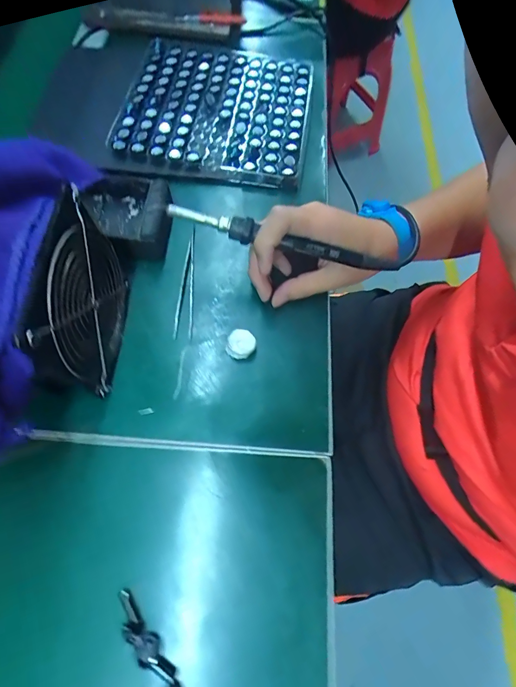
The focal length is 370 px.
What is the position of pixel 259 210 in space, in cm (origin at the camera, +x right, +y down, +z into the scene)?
(0.2, -14.1, 38.9)

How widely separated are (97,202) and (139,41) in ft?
0.837

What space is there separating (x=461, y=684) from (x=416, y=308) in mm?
727

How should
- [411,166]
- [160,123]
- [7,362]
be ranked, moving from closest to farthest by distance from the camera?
[7,362] → [160,123] → [411,166]

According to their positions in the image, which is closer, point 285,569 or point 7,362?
point 7,362

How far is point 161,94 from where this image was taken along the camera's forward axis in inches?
17.19

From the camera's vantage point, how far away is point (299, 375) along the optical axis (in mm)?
331

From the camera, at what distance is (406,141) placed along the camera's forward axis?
148.7 cm

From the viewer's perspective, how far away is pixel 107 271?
304 millimetres

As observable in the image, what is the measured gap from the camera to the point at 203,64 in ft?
1.495

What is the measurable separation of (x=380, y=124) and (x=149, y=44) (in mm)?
1159

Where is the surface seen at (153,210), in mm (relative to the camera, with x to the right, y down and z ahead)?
(-99, -126, 348)

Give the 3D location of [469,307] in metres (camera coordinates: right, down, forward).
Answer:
(0.213, -0.037, 0.368)

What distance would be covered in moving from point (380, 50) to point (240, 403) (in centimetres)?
126.9

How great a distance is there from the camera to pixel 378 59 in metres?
1.113

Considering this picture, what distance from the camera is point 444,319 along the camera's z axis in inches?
15.30

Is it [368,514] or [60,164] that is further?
[368,514]

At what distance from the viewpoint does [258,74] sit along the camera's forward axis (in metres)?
0.459

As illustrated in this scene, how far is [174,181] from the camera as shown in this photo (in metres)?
0.384

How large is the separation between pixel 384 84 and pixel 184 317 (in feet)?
4.232

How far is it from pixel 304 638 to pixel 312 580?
0.116 ft

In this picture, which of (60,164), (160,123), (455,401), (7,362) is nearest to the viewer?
(7,362)

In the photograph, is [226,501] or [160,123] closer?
[226,501]
